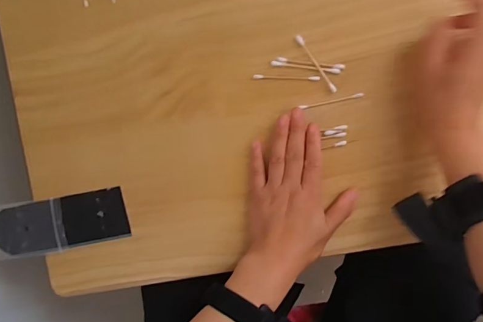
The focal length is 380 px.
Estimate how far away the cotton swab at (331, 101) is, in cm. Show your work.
Edge pixels: (299, 108), (364, 94)
Real size ≈ 7.1 cm
Size in pixels = √((364 − 299)² + (108 − 94)²) = 66 px
Depth = focal length × real size ÷ size in pixels = 380 × 7.1 ÷ 66 = 40.9 cm
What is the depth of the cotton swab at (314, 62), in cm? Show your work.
Edge pixels: (296, 35), (335, 93)
Real size ≈ 7.3 cm
Size in pixels = √((335 − 296)² + (93 − 35)²) = 70 px
Depth = focal length × real size ÷ size in pixels = 380 × 7.3 ÷ 70 = 39.6 cm
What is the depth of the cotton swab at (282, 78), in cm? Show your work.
Edge pixels: (252, 77), (320, 78)
Real size ≈ 7.2 cm
Size in pixels = √((320 − 252)² + (78 − 77)²) = 68 px
Depth = focal length × real size ÷ size in pixels = 380 × 7.2 ÷ 68 = 40.2 cm
